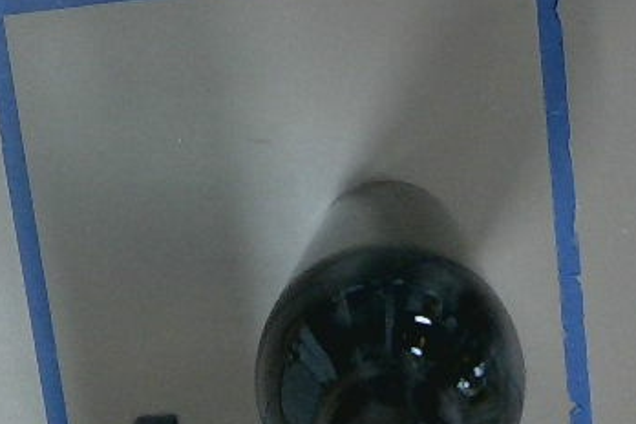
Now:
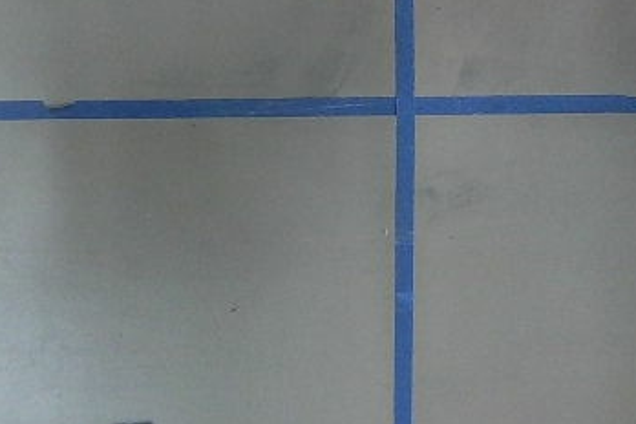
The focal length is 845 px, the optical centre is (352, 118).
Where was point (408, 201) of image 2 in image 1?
out of view
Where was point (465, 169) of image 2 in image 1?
out of view
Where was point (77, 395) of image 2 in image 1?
out of view
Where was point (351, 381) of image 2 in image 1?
out of view
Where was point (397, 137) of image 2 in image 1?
out of view
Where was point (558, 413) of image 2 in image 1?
out of view
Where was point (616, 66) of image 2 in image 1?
out of view
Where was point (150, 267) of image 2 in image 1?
out of view
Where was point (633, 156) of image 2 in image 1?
out of view
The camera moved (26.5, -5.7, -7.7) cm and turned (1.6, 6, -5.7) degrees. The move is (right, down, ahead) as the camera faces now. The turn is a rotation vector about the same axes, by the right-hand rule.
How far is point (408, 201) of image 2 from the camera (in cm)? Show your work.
Same point in image 1: out of view, so can't triangulate
Depth ≈ 45.4 cm
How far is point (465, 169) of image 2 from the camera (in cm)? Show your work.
Same point in image 1: out of view, so can't triangulate
Depth ≈ 45.4 cm
